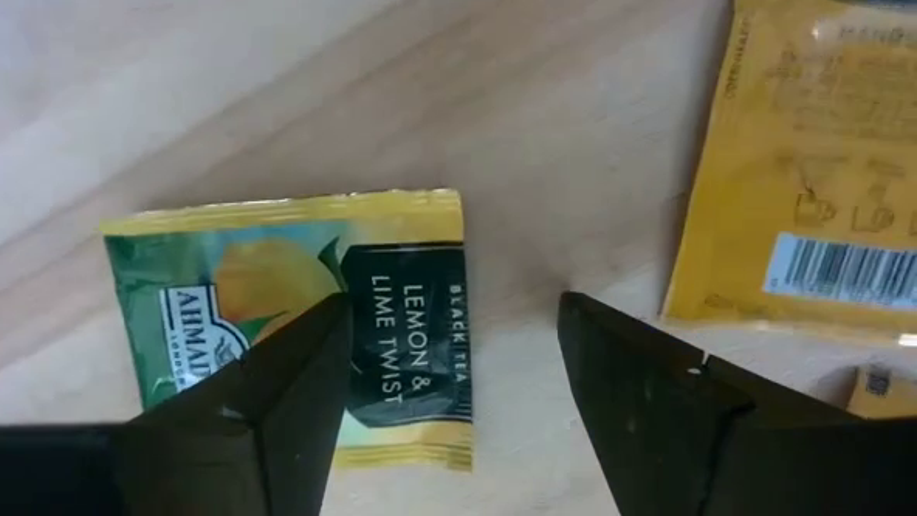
Distance from the end of the fingers to the yellow sachet at pixel (809, 160), please. (in centimetres)
7.2 centimeters

